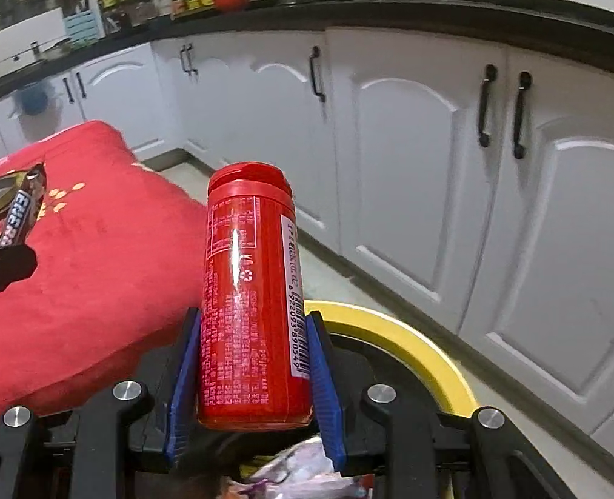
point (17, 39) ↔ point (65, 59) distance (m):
0.65
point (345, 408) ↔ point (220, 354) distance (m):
0.04
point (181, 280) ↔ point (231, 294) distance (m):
0.20
